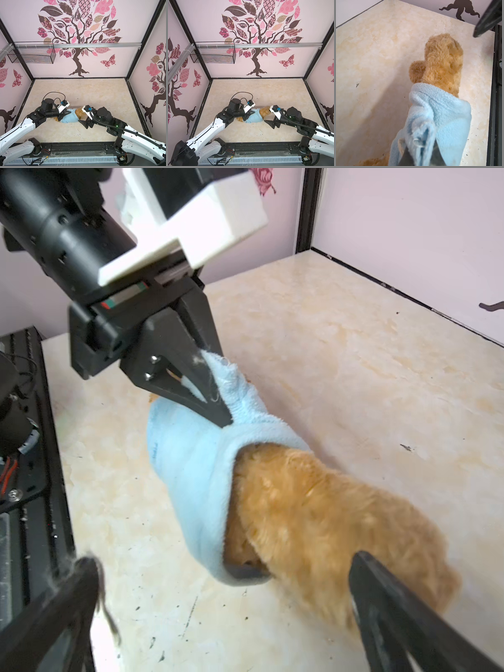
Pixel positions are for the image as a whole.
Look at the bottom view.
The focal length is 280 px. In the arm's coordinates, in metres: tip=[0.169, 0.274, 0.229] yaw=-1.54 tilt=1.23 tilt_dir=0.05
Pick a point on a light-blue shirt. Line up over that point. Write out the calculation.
Light-blue shirt: pixel (193, 482)
Going straight down, the gripper lands at: (235, 648)
Offset right in the picture ≈ -0.022 m
Offset up in the picture ≈ 0.067 m
Picture right, in the arm's axes = (cos(yaw), sin(yaw)) = (cos(-1.54), sin(-1.54)) = (0.031, -1.000)
Picture up, in the arm's axes = (-sin(yaw), cos(yaw)) = (1.000, 0.031)
Move = offset right · picture right + offset up · picture up = -0.022 · (0.031, -1.000) + 0.067 · (1.000, 0.031) = (0.066, 0.024) m
Goal = tip + move = (0.169, 0.274) + (0.066, 0.024) = (0.235, 0.298) m
Length of the move = √(0.066² + 0.024²) = 0.070 m
Lined up already (within 0.02 m)? 0.070 ≥ 0.02, so no
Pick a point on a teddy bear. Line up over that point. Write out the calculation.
Teddy bear: pixel (332, 517)
Going straight down, the gripper lands at: (235, 648)
Offset right in the picture ≈ 0.051 m
Offset up in the picture ≈ 0.027 m
Picture right, in the arm's axes = (cos(yaw), sin(yaw)) = (cos(-1.54), sin(-1.54)) = (0.031, -1.000)
Picture up, in the arm's axes = (-sin(yaw), cos(yaw)) = (1.000, 0.031)
Move = offset right · picture right + offset up · picture up = 0.051 · (0.031, -1.000) + 0.027 · (1.000, 0.031) = (0.029, -0.050) m
Goal = tip + move = (0.169, 0.274) + (0.029, -0.050) = (0.198, 0.224) m
Length of the move = √(0.029² + (-0.050)²) = 0.058 m
Lined up already (within 0.02 m)? 0.058 ≥ 0.02, so no
